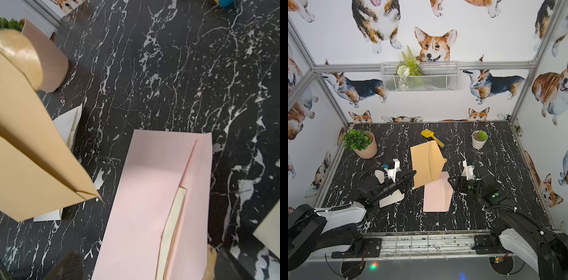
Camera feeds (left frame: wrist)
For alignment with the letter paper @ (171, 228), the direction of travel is right.
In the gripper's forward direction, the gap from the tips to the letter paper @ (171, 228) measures 8.7 cm.
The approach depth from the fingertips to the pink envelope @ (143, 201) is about 12.4 cm.
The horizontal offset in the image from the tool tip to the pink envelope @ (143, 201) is 0.8 cm to the left.
